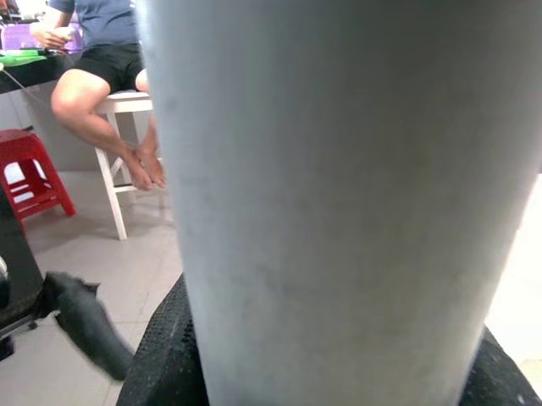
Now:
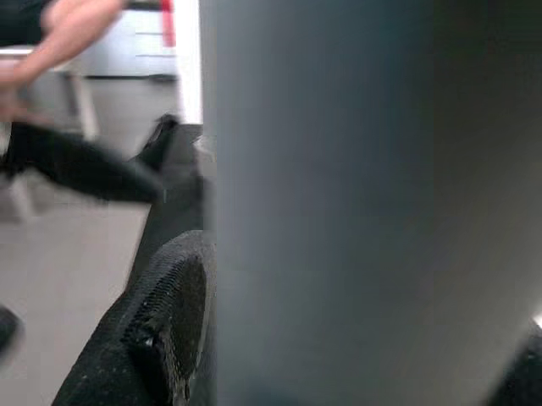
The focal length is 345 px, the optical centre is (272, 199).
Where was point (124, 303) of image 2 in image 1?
on the gripper
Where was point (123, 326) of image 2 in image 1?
on the gripper
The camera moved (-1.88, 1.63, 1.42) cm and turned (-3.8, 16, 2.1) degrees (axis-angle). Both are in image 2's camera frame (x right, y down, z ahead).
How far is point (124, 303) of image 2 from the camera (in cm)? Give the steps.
Same point in image 1: it moves with the camera, so can't triangulate
Depth ≈ 6.7 cm
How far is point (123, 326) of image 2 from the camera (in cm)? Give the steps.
Same point in image 1: it moves with the camera, so can't triangulate
Depth ≈ 6.2 cm
